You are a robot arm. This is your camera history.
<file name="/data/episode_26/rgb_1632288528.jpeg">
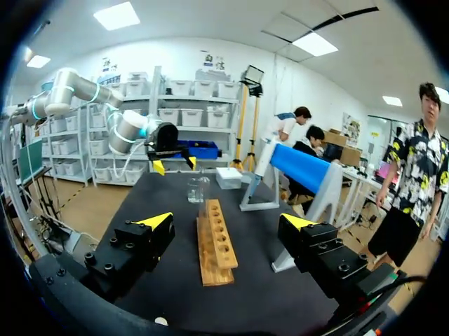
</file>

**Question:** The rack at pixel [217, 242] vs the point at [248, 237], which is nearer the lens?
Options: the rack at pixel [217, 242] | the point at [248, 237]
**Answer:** the rack at pixel [217, 242]

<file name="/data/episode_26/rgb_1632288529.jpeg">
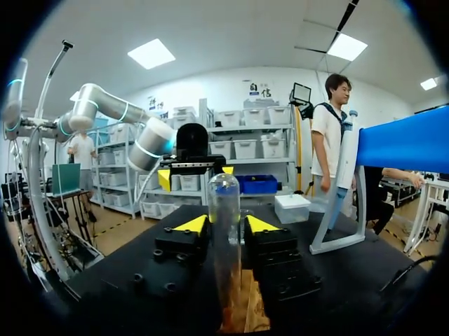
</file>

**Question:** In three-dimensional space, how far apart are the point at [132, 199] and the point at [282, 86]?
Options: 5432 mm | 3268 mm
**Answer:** 3268 mm

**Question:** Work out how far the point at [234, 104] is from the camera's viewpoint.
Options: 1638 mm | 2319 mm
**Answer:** 2319 mm

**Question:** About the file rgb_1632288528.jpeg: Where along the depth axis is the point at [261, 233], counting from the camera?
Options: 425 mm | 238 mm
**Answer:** 425 mm

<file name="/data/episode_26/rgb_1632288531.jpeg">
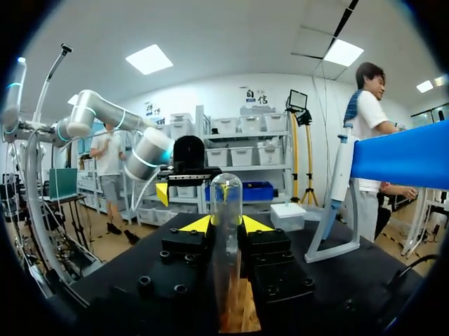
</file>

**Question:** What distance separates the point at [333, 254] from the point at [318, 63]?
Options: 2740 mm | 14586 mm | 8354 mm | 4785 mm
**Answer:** 2740 mm

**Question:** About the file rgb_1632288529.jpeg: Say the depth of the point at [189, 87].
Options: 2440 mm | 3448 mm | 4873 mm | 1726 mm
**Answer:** 2440 mm

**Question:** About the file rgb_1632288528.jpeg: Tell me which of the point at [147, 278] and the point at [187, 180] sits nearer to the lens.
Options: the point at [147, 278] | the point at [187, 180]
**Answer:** the point at [147, 278]

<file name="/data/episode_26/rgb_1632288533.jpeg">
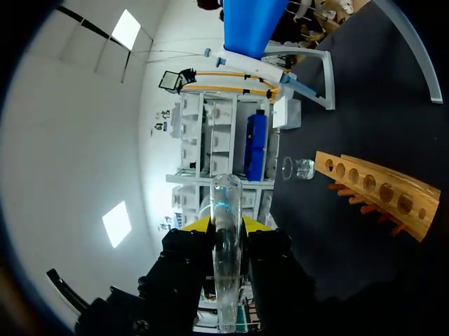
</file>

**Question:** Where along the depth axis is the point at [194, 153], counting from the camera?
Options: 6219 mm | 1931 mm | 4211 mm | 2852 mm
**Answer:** 1931 mm

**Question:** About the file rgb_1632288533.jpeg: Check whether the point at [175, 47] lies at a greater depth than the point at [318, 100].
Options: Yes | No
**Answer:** Yes

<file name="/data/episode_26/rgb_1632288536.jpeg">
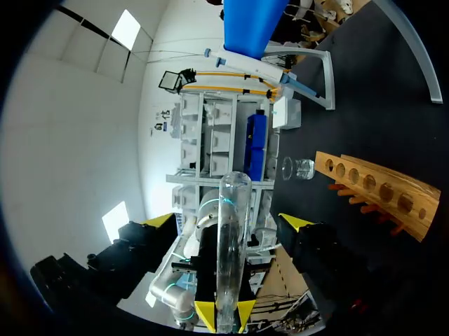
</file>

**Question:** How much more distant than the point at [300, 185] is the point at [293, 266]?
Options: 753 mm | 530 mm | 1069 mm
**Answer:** 1069 mm

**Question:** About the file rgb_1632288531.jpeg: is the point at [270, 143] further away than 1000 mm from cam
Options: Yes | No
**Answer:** Yes

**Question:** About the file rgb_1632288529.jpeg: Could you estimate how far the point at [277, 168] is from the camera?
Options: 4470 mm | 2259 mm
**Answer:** 2259 mm

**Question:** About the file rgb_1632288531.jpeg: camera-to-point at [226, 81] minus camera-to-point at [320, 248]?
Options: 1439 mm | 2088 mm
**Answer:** 2088 mm

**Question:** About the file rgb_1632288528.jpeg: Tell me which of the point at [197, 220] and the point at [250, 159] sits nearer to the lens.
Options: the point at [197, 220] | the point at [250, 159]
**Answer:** the point at [197, 220]

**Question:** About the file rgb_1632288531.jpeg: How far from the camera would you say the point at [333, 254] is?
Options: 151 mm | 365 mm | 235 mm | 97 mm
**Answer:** 235 mm

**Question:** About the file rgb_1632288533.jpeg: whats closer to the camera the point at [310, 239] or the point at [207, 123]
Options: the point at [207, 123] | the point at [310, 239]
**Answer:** the point at [310, 239]

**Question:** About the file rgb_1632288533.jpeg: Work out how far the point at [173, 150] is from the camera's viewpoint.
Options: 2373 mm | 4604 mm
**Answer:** 2373 mm

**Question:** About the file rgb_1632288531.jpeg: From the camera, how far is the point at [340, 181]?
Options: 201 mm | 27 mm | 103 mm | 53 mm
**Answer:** 201 mm

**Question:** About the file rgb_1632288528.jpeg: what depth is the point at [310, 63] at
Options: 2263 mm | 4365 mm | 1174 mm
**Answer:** 2263 mm

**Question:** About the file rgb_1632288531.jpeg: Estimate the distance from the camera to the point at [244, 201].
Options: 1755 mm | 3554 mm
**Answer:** 1755 mm

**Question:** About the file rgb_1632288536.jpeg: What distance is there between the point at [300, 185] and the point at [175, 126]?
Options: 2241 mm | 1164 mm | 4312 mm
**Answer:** 2241 mm

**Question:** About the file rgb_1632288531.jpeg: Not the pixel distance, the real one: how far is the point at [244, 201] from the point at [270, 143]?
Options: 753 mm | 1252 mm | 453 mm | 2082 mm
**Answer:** 753 mm

